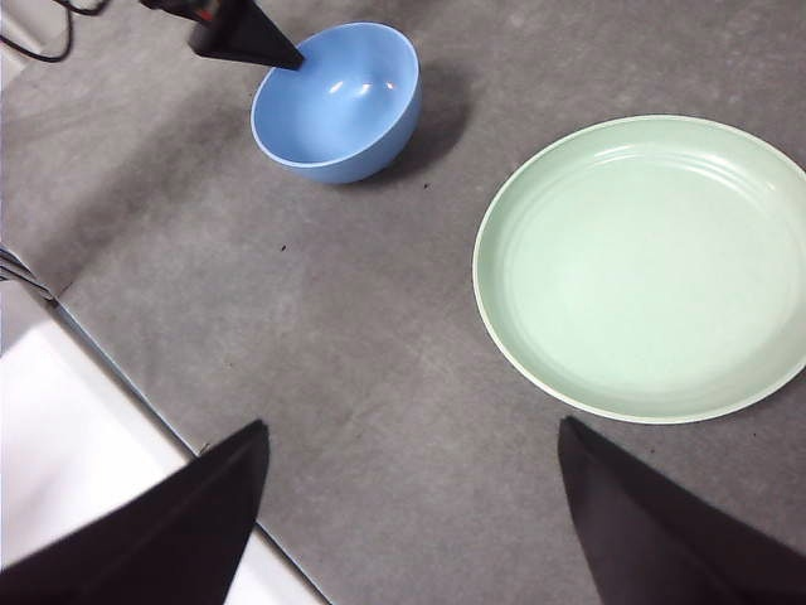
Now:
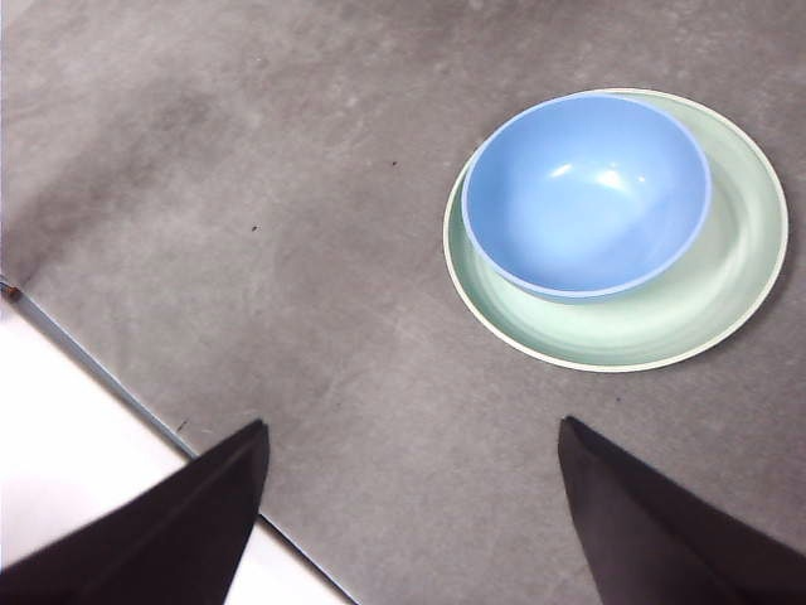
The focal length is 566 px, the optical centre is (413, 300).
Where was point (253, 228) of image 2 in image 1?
[283, 248]
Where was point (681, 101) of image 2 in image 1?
[733, 131]
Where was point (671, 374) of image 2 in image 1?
[711, 427]
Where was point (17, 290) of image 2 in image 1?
[54, 300]
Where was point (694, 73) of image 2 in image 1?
[747, 99]
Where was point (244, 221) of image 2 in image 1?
[274, 240]
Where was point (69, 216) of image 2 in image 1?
[106, 228]
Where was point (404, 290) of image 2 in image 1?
[431, 320]
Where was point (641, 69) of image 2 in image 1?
[690, 93]
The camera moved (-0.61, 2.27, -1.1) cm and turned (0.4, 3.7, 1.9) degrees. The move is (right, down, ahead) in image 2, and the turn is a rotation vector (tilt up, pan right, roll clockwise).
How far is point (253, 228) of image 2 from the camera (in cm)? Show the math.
In image 1: (283, 248)
Lens distortion: small
Corrected for the turn = (283, 248) rotated by (-0.4, -3.7, -1.9) degrees = (242, 256)
Parallax in y = 256 - 228 = 28 px
Pixels from centre = 256 - 300 = -44 px
Depth = (focal length * move down - pixels from centre * move ahead) / parallax = (566 * 2.27 - (-44) * (-1.1)) / 28 = (1284.82 - 48.4) / 28 = 1236.42 / 28 = 44.2 cm
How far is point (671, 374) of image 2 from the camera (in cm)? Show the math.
In image 1: (711, 427)
Lens distortion: small
Corrected for the turn = (711, 427) rotated by (-0.4, -3.7, -1.9) degrees = (670, 418)
Parallax in y = 418 - 374 = 44 px
Pixels from centre = 418 - 300 = 118 px
Depth = (focal length * move down - pixels from centre * move ahead) / parallax = (566 * 2.27 - 118 * (-1.1)) / 44 = (1284.82 - (-129.8)) / 44 = 1414.62 / 44 = 32.2 cm
